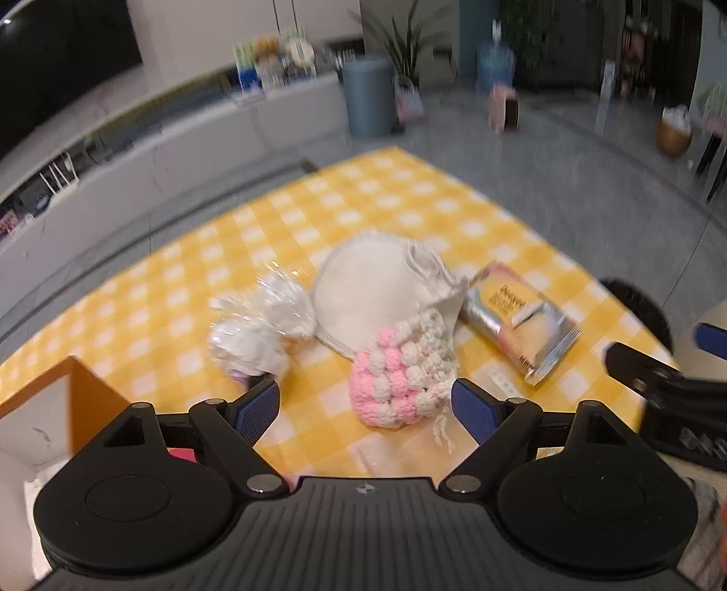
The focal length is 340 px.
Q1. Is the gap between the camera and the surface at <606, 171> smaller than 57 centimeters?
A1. No.

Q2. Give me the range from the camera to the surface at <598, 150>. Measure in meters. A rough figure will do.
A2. 1.36 meters or so.

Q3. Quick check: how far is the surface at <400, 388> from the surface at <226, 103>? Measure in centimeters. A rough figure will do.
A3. The distance is about 162 centimeters.

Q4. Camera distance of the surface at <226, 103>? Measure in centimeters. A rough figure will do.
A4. 131 centimeters or so.

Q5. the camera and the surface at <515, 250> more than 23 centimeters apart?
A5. Yes.

